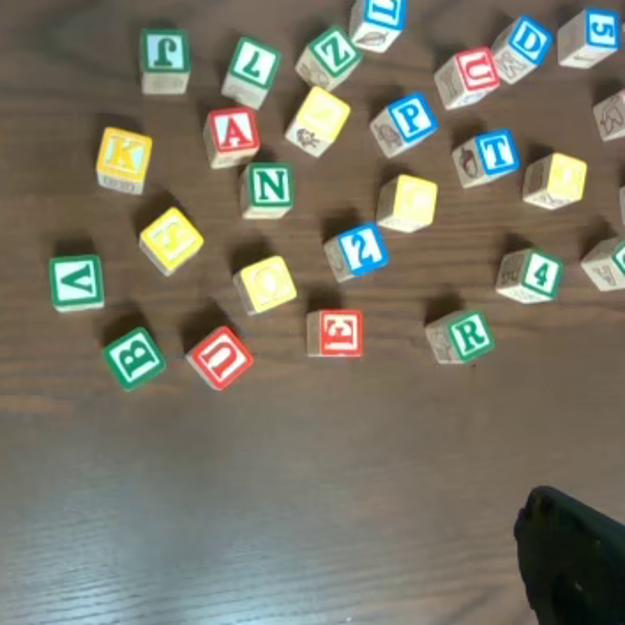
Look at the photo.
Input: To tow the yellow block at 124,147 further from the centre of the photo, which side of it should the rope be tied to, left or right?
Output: Left
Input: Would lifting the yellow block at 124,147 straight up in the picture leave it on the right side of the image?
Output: No
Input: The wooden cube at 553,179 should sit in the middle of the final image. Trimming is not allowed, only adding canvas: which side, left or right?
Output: Right
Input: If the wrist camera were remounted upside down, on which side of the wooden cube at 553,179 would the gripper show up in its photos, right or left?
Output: Right
